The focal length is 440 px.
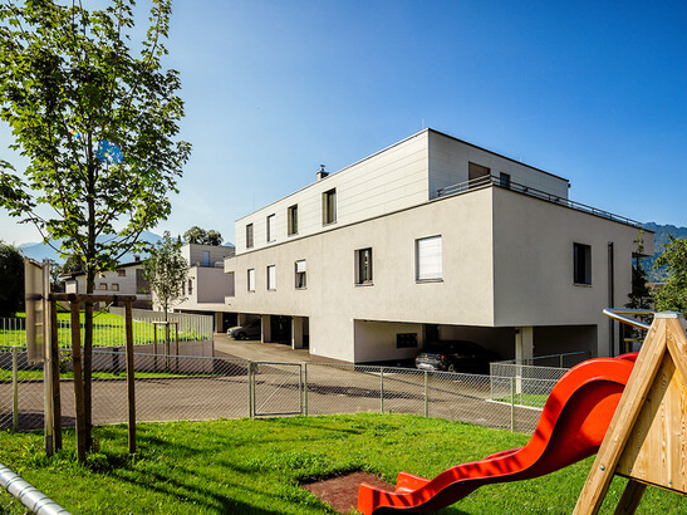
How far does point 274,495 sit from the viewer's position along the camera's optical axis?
517 cm

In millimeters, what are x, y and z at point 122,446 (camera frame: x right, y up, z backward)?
(-3254, -2793, -6618)

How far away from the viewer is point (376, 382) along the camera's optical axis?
16.6 meters

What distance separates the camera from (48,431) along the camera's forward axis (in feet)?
19.6

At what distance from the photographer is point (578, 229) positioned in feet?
59.2

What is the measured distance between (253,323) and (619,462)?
34.9 metres

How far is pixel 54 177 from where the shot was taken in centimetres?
787

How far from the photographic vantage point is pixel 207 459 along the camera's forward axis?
635 centimetres

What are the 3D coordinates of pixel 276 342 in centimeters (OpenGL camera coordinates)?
(-486, -625, -3242)

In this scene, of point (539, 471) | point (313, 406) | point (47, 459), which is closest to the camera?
point (539, 471)

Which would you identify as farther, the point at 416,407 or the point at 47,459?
the point at 416,407

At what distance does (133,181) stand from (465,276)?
11.1 metres

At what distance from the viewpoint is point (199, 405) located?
1099 centimetres

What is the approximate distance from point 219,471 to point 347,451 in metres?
2.09

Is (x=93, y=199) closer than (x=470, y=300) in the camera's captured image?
Yes

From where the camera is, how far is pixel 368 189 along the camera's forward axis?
22524mm

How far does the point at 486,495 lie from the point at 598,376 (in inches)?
140

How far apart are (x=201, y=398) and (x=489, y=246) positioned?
1003 centimetres

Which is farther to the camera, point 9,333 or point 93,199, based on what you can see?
point 9,333

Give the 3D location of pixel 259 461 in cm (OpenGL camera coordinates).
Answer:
(-120, -292, -631)

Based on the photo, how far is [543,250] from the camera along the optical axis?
16.4 meters

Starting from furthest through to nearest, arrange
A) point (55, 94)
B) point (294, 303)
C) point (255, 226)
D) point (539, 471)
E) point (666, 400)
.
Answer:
1. point (255, 226)
2. point (294, 303)
3. point (55, 94)
4. point (539, 471)
5. point (666, 400)

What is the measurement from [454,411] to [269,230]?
23.5 metres
